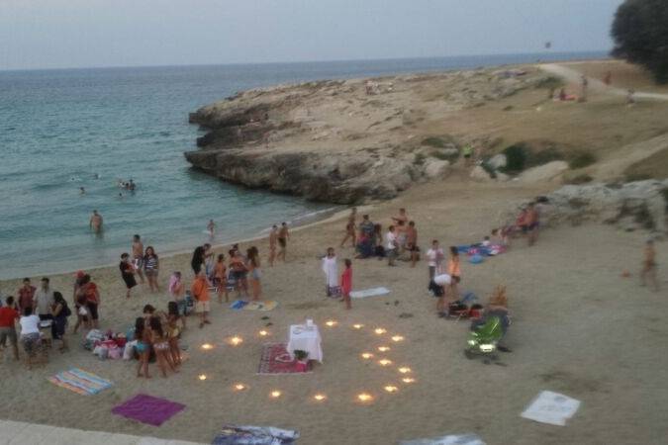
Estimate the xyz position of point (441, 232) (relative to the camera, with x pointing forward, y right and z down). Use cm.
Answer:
(2211, 382, 37)

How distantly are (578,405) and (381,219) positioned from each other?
1557cm

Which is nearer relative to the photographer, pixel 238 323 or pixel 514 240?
pixel 238 323

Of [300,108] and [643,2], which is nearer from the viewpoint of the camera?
[643,2]

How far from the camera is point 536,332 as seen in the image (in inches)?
522

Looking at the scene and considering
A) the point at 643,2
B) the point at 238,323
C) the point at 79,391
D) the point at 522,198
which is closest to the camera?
the point at 79,391

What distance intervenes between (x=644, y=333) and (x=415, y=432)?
599 centimetres

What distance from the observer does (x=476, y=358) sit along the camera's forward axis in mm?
12188

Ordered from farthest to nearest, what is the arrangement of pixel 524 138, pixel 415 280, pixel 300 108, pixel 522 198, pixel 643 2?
1. pixel 300 108
2. pixel 643 2
3. pixel 524 138
4. pixel 522 198
5. pixel 415 280

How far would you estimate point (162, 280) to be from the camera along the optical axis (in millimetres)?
18781

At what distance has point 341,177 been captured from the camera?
32.3 metres

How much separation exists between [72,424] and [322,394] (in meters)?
4.22

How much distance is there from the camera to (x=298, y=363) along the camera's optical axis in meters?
12.1

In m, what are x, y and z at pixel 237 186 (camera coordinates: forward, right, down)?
(37.16, -5.78, -2.15)

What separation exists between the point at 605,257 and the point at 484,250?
340 centimetres

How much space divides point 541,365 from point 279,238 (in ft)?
33.3

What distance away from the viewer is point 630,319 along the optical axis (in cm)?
1345

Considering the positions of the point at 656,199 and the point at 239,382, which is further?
the point at 656,199

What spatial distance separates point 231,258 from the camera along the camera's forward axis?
54.0 ft

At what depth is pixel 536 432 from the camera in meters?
9.61

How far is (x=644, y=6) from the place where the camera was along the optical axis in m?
39.2

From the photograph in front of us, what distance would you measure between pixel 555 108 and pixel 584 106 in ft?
5.62

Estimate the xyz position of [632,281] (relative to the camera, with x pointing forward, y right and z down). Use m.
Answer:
(15.56, 7.46, 1.47)
